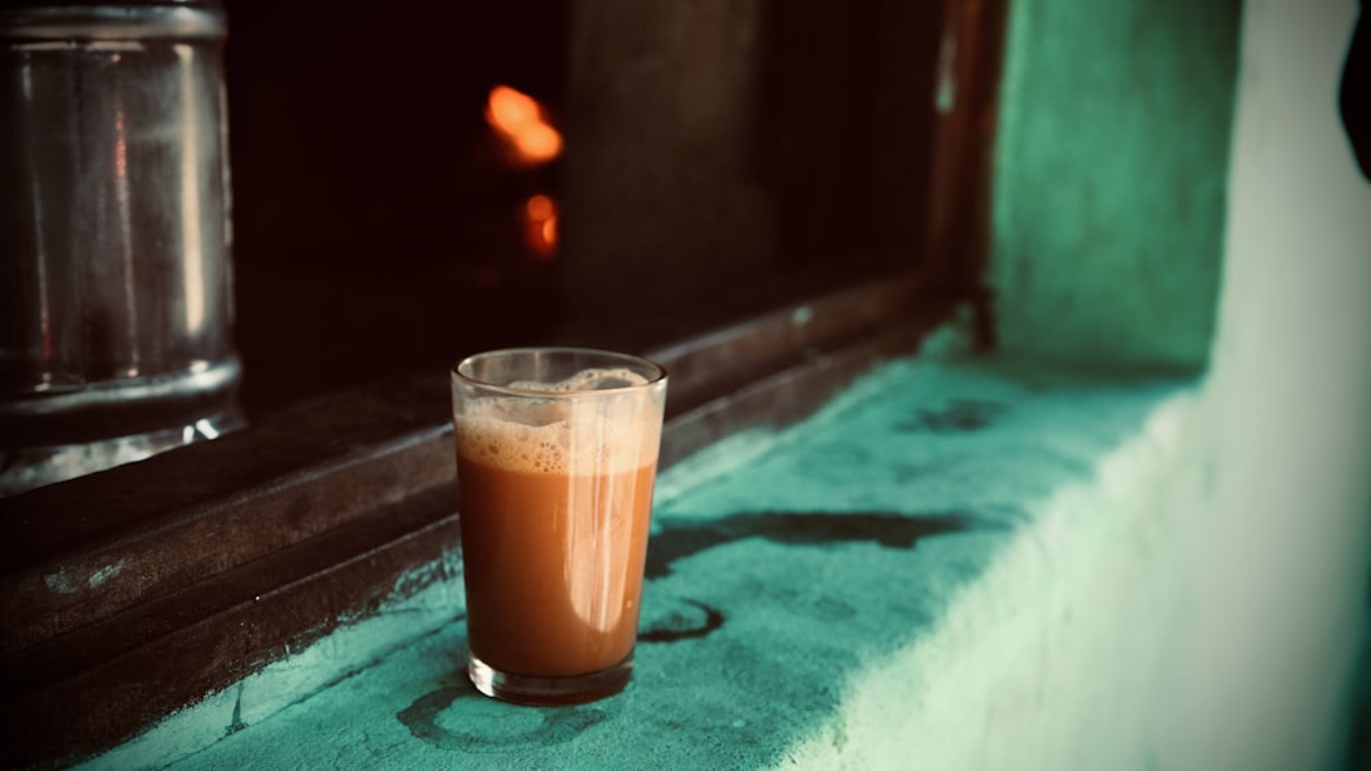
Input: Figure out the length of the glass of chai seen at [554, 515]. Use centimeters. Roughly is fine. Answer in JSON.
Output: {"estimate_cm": 10}
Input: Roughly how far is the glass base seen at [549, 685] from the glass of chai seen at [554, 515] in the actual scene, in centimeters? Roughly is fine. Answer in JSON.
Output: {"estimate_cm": 5}
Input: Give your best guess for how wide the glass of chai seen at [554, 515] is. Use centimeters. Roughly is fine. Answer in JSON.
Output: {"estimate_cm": 5}
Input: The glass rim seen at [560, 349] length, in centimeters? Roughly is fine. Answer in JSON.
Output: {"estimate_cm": 6}
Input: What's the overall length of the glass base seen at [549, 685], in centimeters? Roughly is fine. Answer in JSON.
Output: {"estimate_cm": 5}
